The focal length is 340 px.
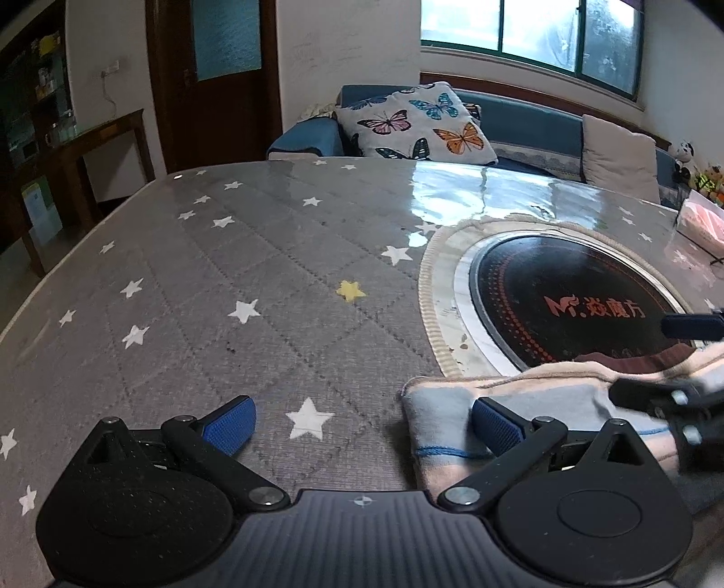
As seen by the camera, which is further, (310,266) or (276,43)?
(276,43)

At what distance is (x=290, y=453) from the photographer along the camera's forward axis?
0.15 metres

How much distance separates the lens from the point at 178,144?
181.3 cm

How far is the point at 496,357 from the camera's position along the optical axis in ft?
0.66

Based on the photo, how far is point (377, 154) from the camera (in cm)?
126.2

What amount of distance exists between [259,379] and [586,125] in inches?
81.96

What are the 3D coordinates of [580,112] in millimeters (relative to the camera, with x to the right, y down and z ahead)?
(1547, -1476, 1716)

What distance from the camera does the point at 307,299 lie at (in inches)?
9.25

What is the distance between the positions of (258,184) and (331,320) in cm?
28.8

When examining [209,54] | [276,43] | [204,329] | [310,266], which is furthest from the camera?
[209,54]

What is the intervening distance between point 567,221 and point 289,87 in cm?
179.9

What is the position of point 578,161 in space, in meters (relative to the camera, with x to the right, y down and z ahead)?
(1.237, -0.912, 1.516)

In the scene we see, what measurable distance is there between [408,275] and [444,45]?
2.52 meters

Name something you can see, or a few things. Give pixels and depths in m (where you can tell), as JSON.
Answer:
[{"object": "butterfly cushion", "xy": [416, 122], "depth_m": 1.270}, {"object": "star-patterned table", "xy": [204, 294], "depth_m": 0.239}, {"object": "round black hotplate", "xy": [570, 303], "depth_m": 0.239}, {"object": "folded garment", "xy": [534, 407], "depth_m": 0.147}, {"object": "pink packet", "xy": [702, 222]}, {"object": "blue sofa", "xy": [521, 122], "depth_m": 1.452}]

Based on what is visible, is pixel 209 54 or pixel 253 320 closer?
pixel 253 320

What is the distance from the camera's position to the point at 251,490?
0.06 m

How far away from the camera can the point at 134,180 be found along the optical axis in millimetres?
1851

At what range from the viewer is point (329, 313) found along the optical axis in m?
0.22
